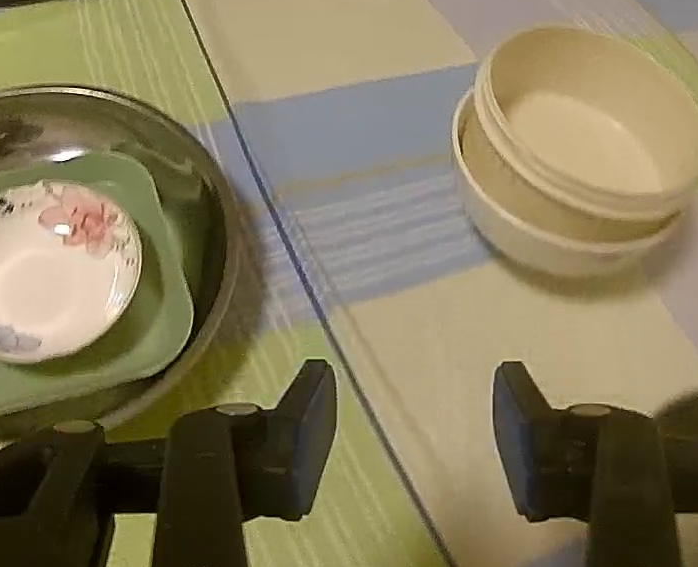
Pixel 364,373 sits 13.6 inches from the camera.
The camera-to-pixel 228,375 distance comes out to 13.4 inches.
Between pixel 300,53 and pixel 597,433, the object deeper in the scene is pixel 300,53.
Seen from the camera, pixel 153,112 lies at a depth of 15.0 inches.
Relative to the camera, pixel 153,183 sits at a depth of 14.9 inches.
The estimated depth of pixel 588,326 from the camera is 14.5 inches.
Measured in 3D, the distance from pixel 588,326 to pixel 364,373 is 4.7 inches.
